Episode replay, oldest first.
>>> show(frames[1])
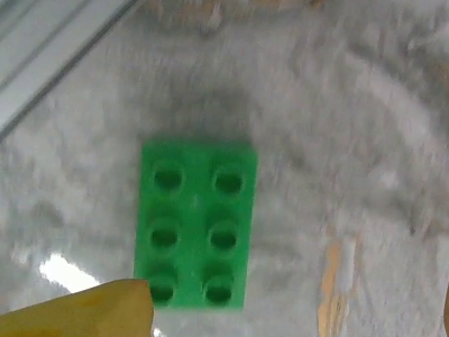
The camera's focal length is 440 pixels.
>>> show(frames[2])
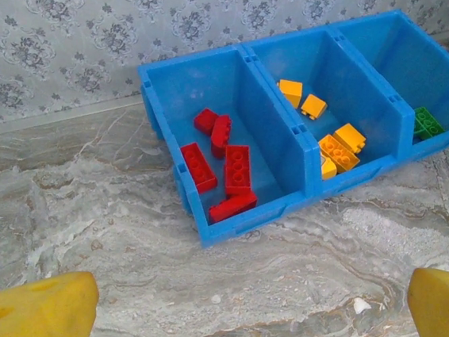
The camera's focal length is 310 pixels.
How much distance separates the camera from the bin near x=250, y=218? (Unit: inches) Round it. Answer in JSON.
{"result_in": 15}
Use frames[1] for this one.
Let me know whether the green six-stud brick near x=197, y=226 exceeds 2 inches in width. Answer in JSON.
{"result": false}
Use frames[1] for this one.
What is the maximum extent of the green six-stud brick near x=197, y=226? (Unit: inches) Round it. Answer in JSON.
{"result_in": 2}
